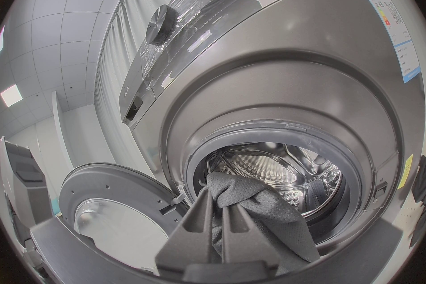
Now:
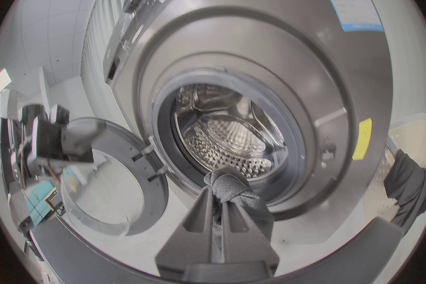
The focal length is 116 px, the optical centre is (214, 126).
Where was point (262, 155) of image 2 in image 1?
[294, 186]
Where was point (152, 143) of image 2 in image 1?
[182, 192]
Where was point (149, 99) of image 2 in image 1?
[183, 150]
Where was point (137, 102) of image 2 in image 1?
[164, 150]
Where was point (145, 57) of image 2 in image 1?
[180, 103]
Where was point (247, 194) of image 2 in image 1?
on the gripper
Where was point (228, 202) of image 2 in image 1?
on the gripper
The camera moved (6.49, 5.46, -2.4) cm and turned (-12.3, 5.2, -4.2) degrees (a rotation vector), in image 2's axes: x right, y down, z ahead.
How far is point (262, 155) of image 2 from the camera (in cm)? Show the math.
Match in image 1: (294, 186)
Lens distortion: too large to triangulate
Depth: about 52.2 cm
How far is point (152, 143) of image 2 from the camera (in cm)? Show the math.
Match in image 1: (182, 192)
Lens distortion: too large to triangulate
Depth: about 32.0 cm
